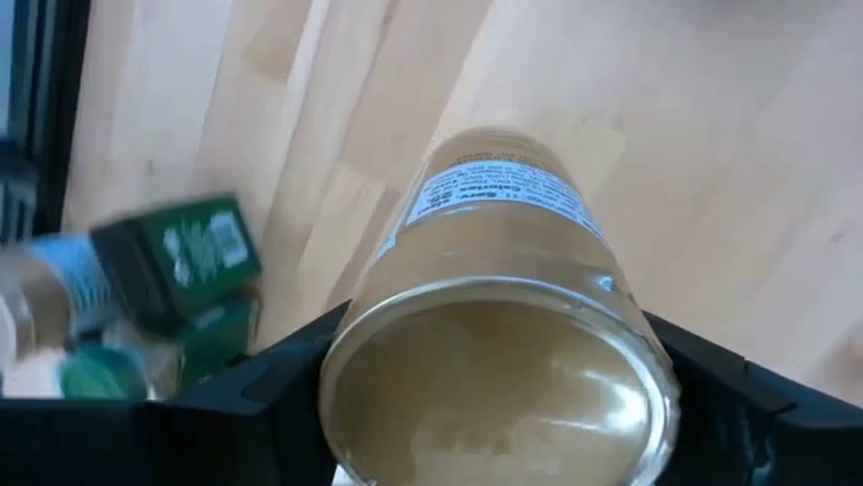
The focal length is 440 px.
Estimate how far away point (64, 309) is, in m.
0.23
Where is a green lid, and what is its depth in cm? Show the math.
Pixel: (100, 375)
Endpoints: (58, 373), (139, 373)
Size in the image = 139 - 58 = 81 px
Actual size ≈ 3.9 cm
Depth = focal length * actual size / size in the image = 440 * 3.9 / 81 = 21.2 cm
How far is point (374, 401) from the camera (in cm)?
8.1
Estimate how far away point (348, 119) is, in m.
0.26
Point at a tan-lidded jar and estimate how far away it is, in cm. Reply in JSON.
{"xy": [499, 384], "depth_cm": 7.8}
